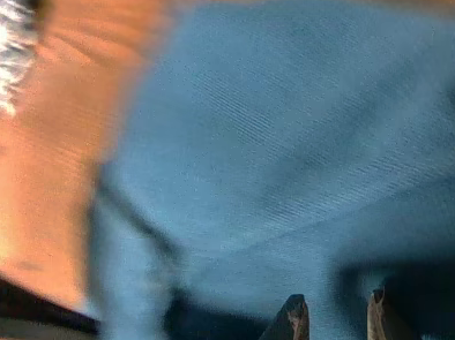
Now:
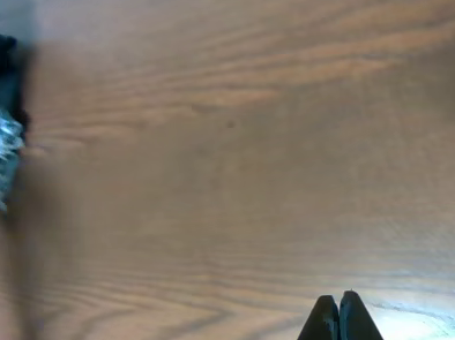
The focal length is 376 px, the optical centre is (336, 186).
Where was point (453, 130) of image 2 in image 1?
out of view
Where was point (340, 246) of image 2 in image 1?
out of view
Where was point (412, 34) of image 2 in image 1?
out of view
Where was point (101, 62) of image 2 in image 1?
out of view
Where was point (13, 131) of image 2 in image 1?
[26, 21]
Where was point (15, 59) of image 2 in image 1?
out of view
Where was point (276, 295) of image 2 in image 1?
out of view
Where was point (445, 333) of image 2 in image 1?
out of view
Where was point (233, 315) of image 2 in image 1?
out of view
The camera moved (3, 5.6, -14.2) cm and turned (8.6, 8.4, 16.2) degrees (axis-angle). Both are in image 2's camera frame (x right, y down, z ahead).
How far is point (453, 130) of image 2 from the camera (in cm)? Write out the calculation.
Match in image 1: out of view, so can't triangulate
Depth by eye ≈ 24.7 cm
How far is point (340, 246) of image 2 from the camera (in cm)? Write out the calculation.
Match in image 1: out of view, so can't triangulate
Depth by eye ≈ 27.4 cm
